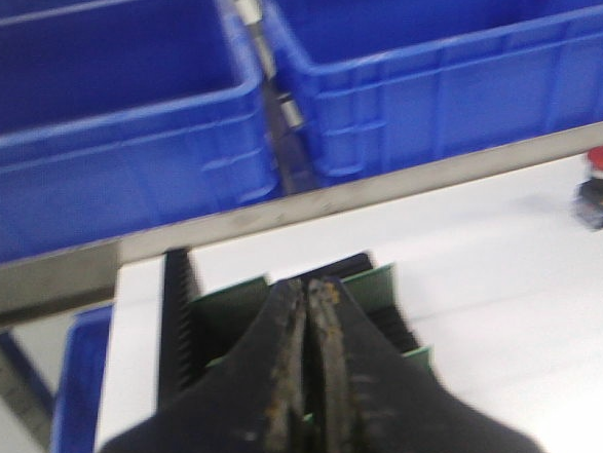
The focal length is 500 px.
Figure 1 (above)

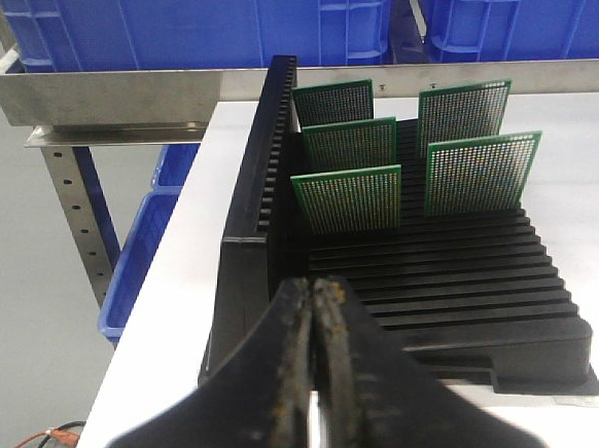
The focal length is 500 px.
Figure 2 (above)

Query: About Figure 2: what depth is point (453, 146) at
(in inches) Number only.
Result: 10.9
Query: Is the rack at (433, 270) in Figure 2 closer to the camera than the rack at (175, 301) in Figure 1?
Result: yes
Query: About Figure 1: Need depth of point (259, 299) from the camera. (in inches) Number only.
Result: 15.7
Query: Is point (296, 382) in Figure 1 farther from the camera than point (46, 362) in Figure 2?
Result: no
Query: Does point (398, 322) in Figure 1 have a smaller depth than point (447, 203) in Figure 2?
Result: no
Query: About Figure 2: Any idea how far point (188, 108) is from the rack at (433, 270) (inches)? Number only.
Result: 15.4
